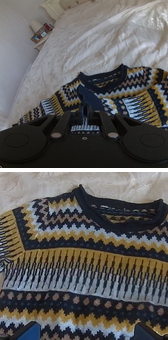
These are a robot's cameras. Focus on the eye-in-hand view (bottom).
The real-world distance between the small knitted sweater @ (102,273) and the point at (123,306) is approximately 6.6 cm.
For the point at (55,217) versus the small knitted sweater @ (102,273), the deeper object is the point at (55,217).
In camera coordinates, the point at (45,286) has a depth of 32.3 cm.
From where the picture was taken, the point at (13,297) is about 31.7 cm away.
